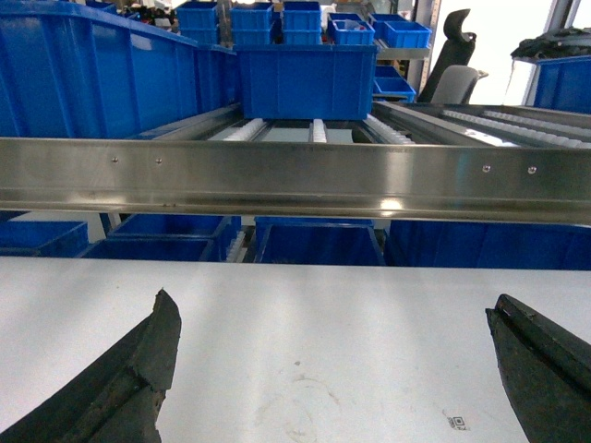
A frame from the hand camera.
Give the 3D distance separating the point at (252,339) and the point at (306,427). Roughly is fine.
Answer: 12 centimeters
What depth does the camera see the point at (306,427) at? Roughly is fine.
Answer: 33 centimeters
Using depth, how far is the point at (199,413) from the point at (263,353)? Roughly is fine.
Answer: 9 centimeters
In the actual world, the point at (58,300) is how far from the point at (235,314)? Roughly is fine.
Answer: 24 centimeters
